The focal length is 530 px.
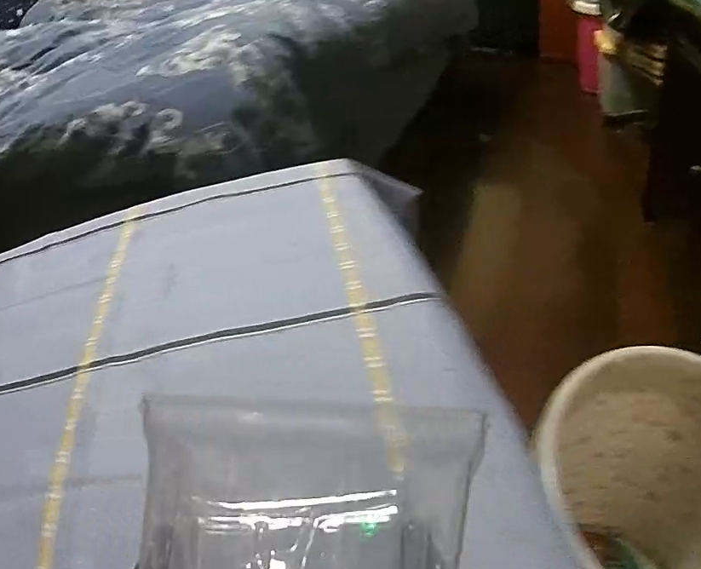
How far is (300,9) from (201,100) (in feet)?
0.963

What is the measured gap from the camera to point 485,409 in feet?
0.731

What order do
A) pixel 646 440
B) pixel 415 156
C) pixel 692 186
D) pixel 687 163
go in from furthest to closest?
pixel 415 156 > pixel 687 163 > pixel 692 186 > pixel 646 440

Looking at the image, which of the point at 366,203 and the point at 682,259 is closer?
the point at 366,203

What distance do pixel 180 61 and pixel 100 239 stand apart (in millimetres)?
291

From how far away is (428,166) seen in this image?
1553mm

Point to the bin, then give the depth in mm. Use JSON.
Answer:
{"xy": [675, 492], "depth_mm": 390}

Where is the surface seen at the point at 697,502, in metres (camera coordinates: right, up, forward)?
(0.322, -0.173, 0.368)

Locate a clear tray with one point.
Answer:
(309,543)

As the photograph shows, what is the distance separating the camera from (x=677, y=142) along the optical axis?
982mm

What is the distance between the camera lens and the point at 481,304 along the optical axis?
1.050 meters

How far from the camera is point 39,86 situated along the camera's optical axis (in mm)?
660

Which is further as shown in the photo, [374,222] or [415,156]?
[415,156]

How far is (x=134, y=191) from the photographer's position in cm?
55.0

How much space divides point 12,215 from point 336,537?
2.455 feet

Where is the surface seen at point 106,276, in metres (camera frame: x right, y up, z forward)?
(-0.167, 0.011, 0.337)

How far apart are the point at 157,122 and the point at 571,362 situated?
2.589 ft

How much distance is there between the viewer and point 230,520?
81mm

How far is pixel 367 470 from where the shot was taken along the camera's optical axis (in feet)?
0.260
